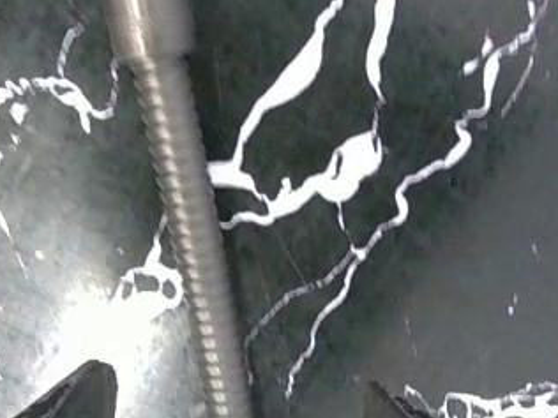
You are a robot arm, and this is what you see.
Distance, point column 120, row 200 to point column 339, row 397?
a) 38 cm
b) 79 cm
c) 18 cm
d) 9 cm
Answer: d)
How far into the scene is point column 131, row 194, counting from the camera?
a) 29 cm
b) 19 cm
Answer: b)
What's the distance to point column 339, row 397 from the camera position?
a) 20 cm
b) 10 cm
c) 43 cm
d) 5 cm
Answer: a)
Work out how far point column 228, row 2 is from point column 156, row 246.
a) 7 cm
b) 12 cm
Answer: a)
